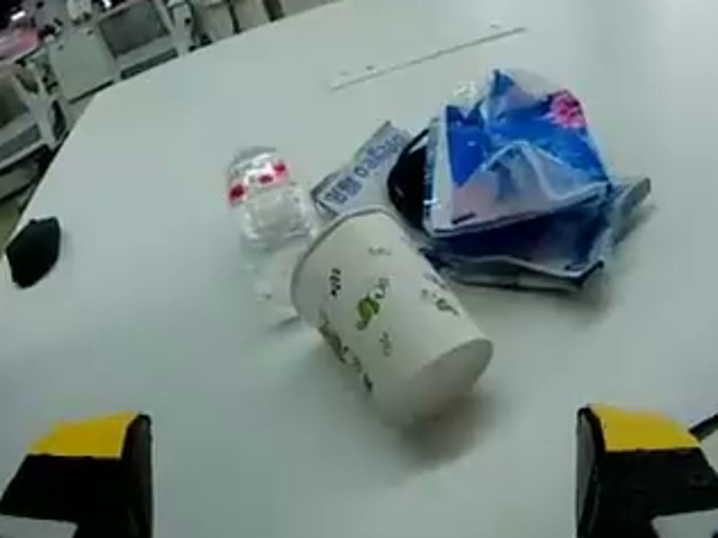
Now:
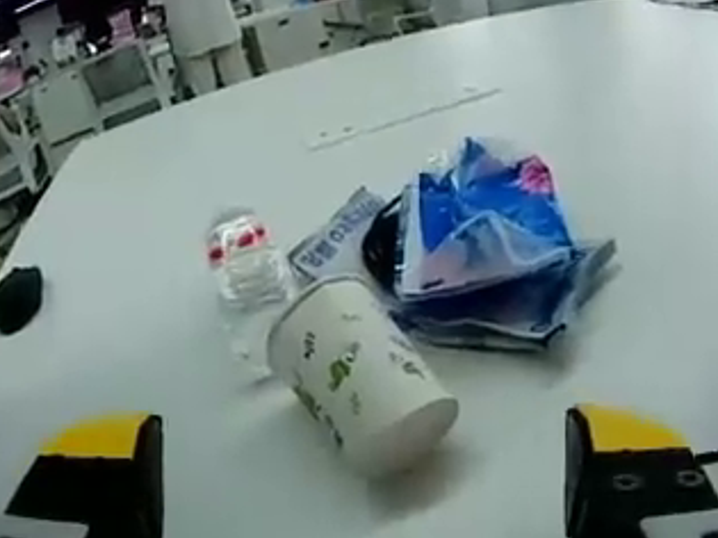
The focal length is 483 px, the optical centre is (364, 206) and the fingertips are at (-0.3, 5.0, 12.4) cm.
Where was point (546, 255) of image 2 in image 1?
[580, 189]
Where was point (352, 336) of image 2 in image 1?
[380, 271]
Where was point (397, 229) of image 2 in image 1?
[425, 163]
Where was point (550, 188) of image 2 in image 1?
[582, 122]
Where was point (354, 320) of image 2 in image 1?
[382, 254]
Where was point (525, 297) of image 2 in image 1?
[559, 234]
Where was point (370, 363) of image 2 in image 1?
[400, 300]
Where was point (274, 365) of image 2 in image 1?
[299, 306]
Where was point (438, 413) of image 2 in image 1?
[472, 355]
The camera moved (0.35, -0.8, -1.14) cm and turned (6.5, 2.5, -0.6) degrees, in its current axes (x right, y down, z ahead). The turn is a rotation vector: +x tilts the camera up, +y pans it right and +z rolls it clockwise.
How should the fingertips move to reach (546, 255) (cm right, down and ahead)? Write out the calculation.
Match in image 1: (580, 189)
Lens distortion: too large to triangulate
Estimated depth ~ 24.7 cm
Right of the camera ~ 9.8 cm
Down from the camera ~ 2.7 cm
Offset = (right, down, depth) - fingertips = (9.8, 2.7, 24.7) - (-0.3, 5.0, 12.4) = (10.1, -2.3, 12.3) cm
Is that point where the fingertips would close? no
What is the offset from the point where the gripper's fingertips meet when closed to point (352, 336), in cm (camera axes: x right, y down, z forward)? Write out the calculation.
Match in image 1: (380, 271)
Lens distortion: small
Corrected for the turn = (380, 271) rotated by (-6.5, -2.5, 0.6) degrees = (358, 328)
Parallax in y = 328 - 336 = -8 px, too small to triangulate
Estimated depth ~ 20.9 cm
Right of the camera ~ -0.5 cm
Down from the camera ~ 5.8 cm
Offset = (right, down, depth) - fingertips = (-0.5, 5.8, 20.9) - (-0.3, 5.0, 12.4) = (-0.2, 0.8, 8.5) cm
Is that point where the fingertips would close? no
